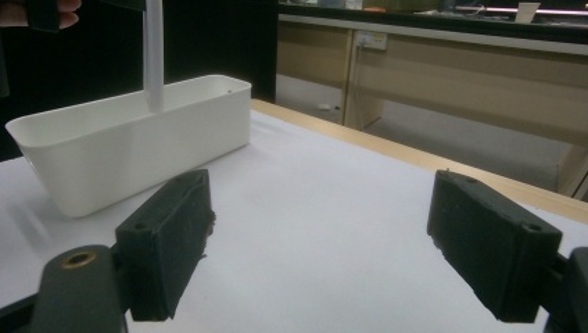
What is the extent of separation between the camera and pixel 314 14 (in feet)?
5.456

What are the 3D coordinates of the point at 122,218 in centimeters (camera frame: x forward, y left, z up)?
(33.0, 18.8, -5.8)

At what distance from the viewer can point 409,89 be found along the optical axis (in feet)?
5.722

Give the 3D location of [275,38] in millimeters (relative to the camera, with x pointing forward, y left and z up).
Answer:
(1483, 90, 632)

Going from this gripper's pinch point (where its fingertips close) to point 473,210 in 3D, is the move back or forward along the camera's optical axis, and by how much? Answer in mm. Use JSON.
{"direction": "back", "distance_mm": 32}

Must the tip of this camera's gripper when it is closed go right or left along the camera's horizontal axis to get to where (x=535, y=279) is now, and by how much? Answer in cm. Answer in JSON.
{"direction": "right", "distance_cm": 4.6}

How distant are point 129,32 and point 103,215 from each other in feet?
2.658

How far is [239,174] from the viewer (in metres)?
0.413

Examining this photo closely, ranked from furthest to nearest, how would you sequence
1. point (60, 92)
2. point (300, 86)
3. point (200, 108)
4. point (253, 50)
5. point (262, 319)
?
1. point (300, 86)
2. point (253, 50)
3. point (60, 92)
4. point (200, 108)
5. point (262, 319)

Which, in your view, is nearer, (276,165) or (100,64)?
(276,165)

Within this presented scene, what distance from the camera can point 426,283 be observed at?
0.890 ft

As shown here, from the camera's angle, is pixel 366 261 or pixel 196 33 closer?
pixel 366 261

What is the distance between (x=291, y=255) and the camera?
0.968 ft

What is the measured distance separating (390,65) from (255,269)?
1704 millimetres

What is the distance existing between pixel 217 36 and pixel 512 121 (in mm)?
1522

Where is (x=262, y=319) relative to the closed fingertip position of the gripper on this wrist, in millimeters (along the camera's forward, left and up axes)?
(125, 33, -115)

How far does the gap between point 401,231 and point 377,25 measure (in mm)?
1521

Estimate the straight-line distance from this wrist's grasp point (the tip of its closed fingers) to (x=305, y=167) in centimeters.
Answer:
32.3

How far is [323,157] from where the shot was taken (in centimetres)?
46.0

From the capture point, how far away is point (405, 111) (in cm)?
253.0

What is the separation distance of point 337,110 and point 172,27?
1.621 m

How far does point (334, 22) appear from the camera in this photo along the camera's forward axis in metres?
1.683

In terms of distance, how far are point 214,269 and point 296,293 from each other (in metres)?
0.079

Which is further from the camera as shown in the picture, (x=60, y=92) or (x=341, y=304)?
(x=60, y=92)

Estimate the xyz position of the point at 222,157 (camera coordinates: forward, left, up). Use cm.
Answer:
(45.0, 10.6, 1.3)

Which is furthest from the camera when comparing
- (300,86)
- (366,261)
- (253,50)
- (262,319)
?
(300,86)

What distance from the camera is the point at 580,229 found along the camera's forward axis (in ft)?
1.122
